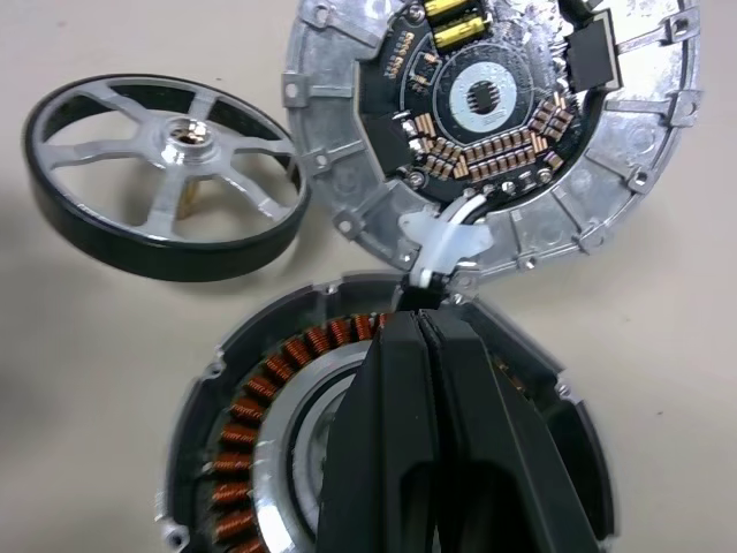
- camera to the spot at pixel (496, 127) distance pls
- 11.3 centimetres.
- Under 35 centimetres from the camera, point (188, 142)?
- Yes.
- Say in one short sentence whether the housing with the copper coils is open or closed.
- The housing with the copper coils is open, with its insides exposed.
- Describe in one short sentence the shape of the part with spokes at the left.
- It is a round ring with spokes joining a central hub.
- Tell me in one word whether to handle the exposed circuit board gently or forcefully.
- Gently
